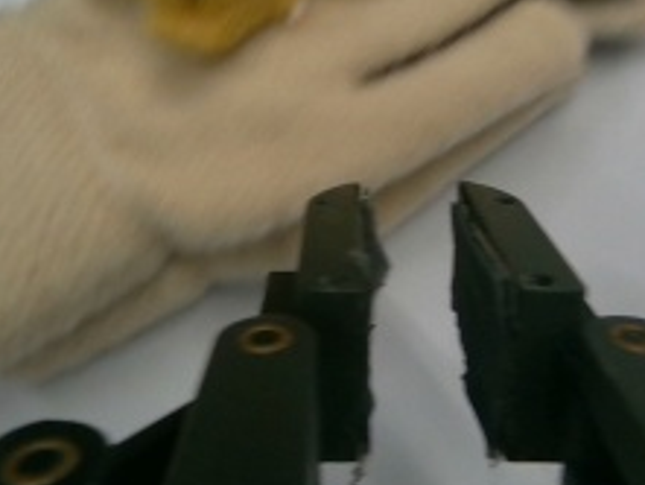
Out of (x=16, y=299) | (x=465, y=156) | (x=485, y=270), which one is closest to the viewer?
(x=485, y=270)

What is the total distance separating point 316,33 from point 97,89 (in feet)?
0.17

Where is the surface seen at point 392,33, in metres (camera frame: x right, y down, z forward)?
(0.016, -0.047, 0.138)

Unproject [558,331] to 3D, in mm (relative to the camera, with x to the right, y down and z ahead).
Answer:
(27, 10, 72)

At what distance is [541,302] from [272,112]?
79mm

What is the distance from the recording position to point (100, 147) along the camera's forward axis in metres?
0.14

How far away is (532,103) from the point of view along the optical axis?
15.2cm

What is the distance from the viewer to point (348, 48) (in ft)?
0.45

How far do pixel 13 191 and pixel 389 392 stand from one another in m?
0.09

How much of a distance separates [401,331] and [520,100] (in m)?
0.06

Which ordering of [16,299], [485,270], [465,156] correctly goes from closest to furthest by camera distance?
[485,270] < [16,299] < [465,156]

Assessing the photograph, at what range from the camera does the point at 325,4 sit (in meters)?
0.14

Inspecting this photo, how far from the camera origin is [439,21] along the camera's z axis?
140 millimetres

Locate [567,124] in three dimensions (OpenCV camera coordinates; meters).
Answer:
(0.064, -0.031, 0.161)

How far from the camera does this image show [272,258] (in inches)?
5.19

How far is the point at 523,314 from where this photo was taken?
71 millimetres

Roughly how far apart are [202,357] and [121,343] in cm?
2.0

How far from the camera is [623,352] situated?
0.07m

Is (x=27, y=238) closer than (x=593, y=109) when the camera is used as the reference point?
Yes

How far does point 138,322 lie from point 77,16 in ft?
0.24

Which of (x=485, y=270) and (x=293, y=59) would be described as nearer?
(x=485, y=270)

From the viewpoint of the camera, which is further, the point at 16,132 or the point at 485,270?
the point at 16,132

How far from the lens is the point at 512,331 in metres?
0.07
